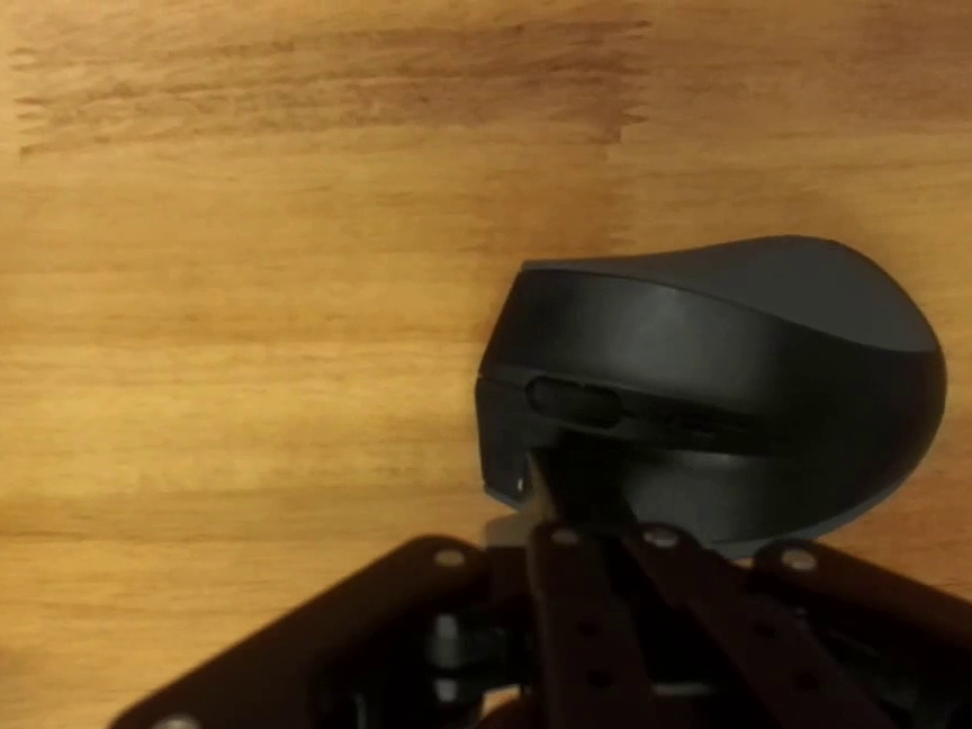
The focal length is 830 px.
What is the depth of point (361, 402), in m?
0.196
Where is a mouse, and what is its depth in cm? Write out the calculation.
Location: (732, 371)
Edge pixels: (477, 425), (945, 377)
Span in the image = √((945 − 477)² + (425 − 377)²) = 470 px
Physical span ≈ 9.7 cm
Distance from the camera = focal length × physical span ÷ span in the image = 830 × 9.7 ÷ 470 = 17.1 cm
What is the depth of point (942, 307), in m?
0.190
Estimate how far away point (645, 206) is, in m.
0.184
